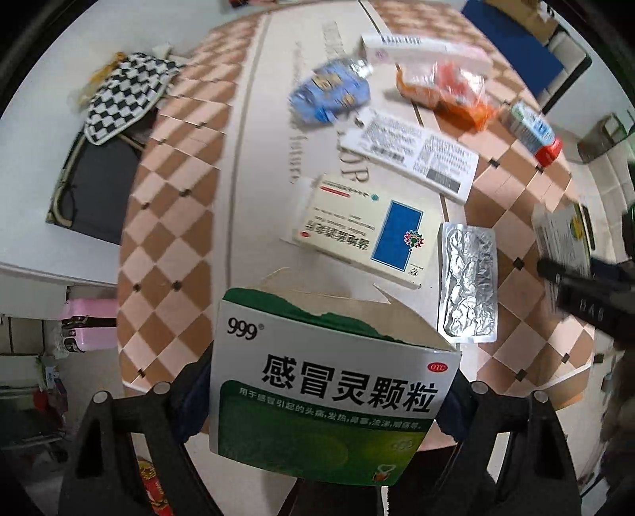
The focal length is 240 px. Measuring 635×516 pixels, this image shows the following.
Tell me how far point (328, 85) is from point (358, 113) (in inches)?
2.61

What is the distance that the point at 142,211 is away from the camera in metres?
0.348

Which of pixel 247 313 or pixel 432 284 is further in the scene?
pixel 432 284

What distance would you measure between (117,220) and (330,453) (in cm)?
126.0

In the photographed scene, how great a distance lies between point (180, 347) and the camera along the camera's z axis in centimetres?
29.4

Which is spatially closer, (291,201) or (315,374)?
(315,374)

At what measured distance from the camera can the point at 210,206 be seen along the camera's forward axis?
1.020 feet

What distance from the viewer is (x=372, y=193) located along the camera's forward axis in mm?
260

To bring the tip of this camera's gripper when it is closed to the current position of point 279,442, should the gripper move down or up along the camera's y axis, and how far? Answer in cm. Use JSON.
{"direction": "down", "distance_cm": 3.4}

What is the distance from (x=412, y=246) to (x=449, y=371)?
187 millimetres

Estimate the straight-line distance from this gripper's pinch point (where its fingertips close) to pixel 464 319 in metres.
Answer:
0.184

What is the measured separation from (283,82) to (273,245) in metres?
0.291

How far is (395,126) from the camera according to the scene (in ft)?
0.869

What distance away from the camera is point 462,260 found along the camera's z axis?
0.232m

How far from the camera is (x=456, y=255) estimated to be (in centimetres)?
23.4

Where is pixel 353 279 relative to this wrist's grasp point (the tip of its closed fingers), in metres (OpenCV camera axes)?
(0.035, -0.024, 0.129)

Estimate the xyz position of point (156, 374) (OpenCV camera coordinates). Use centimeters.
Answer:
(-26.8, 17.2, 30.0)

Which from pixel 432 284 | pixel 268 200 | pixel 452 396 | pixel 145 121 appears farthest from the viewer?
pixel 145 121

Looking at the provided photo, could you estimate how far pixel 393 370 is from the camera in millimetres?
74

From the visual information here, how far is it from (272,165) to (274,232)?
9.5 cm

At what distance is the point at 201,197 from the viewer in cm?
31.7

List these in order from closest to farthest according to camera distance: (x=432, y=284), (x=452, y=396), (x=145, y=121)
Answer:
(x=452, y=396), (x=432, y=284), (x=145, y=121)

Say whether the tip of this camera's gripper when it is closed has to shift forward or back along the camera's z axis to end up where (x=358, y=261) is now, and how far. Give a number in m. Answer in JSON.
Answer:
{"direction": "forward", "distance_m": 0.122}

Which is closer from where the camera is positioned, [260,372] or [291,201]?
[260,372]

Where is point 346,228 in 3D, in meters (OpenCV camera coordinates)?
(0.028, -0.045, 0.260)

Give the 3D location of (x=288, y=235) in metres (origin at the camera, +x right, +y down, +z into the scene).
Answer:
(-0.039, -0.039, 0.280)
